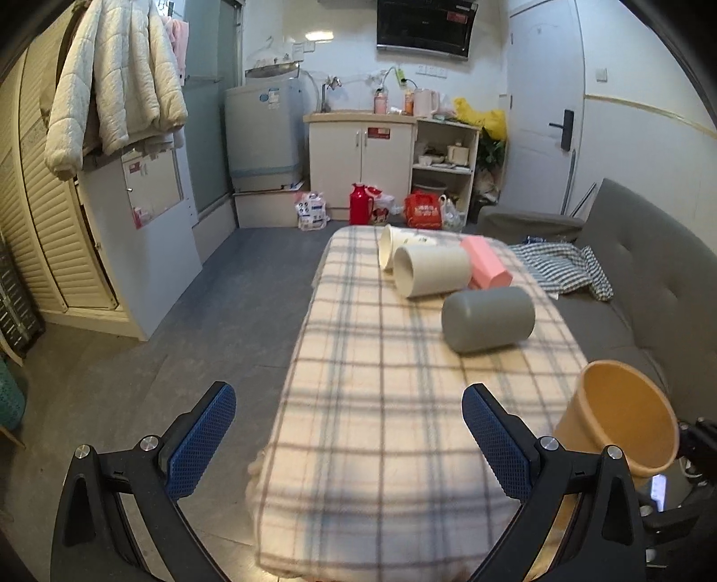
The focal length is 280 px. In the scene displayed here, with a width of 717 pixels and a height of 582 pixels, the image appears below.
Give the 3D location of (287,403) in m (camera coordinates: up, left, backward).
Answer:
(-0.096, 0.060, -0.254)

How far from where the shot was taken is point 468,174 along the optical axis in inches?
70.83

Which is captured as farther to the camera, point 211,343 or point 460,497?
point 211,343

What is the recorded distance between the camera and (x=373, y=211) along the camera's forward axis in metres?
1.689

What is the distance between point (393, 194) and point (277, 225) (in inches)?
34.34

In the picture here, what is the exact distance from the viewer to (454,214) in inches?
67.86

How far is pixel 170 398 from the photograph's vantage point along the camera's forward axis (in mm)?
788

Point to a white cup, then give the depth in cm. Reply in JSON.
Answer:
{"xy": [432, 270], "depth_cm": 35.5}

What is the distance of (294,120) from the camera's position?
1.534m

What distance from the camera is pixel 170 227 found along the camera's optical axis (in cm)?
112.7

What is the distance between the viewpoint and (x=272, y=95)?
1.327 m

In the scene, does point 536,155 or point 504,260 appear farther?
point 536,155

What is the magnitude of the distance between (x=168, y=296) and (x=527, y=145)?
241.0cm

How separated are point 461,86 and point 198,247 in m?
2.312

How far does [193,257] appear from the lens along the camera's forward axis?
1.367 m

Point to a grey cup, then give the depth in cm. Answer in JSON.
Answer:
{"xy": [489, 319], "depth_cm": 27.0}

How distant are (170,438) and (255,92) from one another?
196.0cm

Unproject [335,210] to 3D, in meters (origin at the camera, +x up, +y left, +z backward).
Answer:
(0.701, 0.090, -1.944)

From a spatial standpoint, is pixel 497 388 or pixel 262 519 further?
pixel 497 388

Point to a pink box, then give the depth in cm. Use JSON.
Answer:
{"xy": [485, 268], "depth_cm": 37.9}
